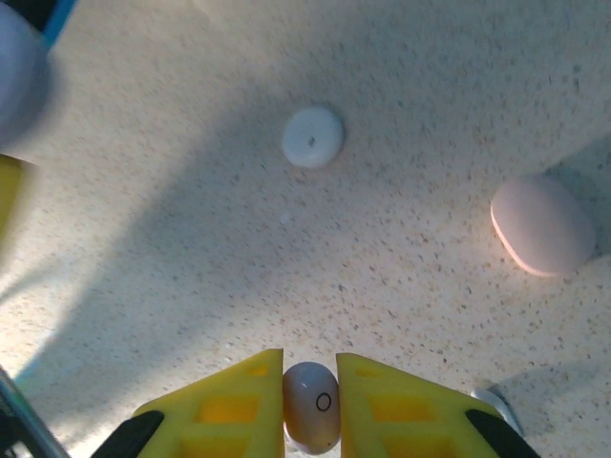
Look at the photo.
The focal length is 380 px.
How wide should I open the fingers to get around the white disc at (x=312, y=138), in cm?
approximately 4.9 centimeters

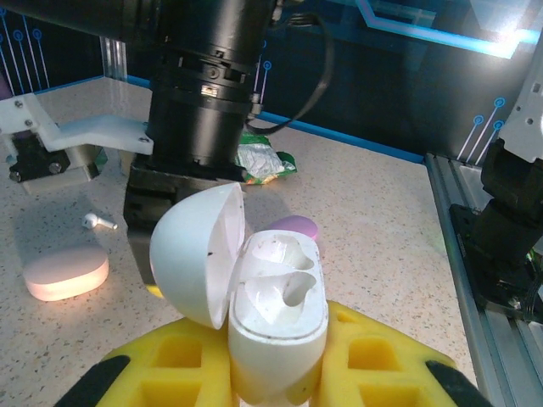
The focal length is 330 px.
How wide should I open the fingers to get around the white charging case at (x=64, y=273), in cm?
approximately 3.9 centimeters

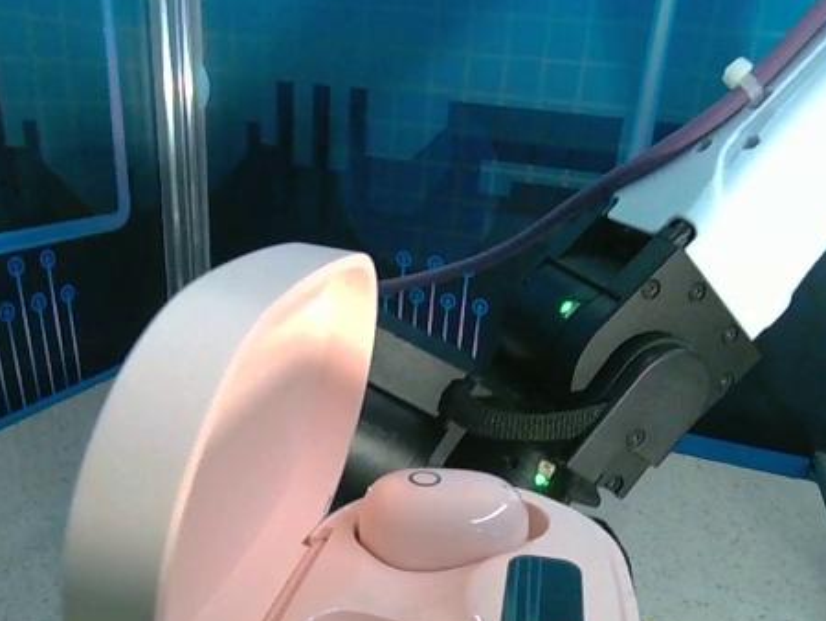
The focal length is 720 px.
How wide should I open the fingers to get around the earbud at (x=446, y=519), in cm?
approximately 2.1 centimeters

